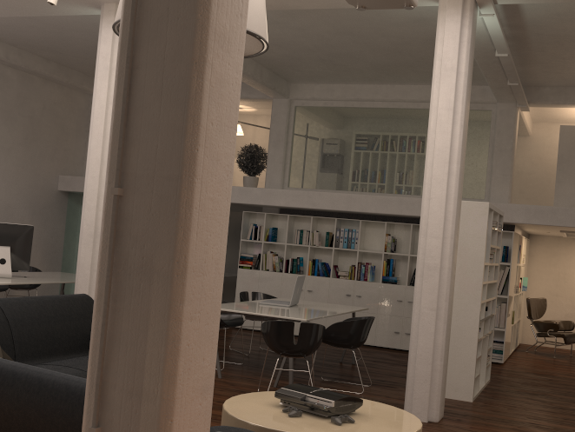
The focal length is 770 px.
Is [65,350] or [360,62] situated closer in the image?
[65,350]

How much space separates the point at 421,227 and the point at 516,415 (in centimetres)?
280

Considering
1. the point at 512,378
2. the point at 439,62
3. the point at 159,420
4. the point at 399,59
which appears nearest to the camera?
the point at 159,420

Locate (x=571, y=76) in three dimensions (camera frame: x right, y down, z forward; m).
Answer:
(5.08, -2.50, 13.75)

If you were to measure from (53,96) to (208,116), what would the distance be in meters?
15.2

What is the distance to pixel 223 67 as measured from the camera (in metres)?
3.17

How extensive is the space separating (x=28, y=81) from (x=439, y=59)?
34.2ft

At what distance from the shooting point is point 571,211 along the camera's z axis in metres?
13.6

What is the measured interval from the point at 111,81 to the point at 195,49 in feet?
26.5

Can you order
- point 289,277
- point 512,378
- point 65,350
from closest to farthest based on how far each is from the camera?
point 65,350
point 512,378
point 289,277

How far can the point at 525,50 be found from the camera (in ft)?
40.7

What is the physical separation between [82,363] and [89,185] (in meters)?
3.87

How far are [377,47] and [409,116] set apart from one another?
3094mm

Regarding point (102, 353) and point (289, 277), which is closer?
point (102, 353)

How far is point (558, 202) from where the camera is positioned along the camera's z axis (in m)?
15.1

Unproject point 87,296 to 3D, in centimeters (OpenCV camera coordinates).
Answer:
(-230, 93, 885)

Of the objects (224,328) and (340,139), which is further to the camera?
(340,139)

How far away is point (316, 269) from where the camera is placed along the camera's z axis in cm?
1572

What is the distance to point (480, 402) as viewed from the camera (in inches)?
408

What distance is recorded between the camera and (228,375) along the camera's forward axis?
1075 cm

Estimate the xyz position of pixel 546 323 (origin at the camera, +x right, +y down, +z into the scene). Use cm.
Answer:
(548, 228, 1620)

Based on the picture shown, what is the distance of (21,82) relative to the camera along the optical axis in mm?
16278

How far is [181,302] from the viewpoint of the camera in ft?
9.82
